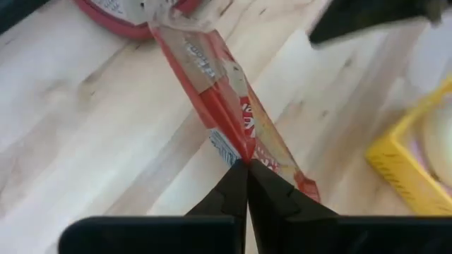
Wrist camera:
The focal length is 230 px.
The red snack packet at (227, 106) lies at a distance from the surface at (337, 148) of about eighteen centimetres.
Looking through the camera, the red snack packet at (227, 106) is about ten centimetres away.
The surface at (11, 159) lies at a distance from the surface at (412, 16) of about thirty-three centimetres.
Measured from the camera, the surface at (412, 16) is fifteen centimetres away.
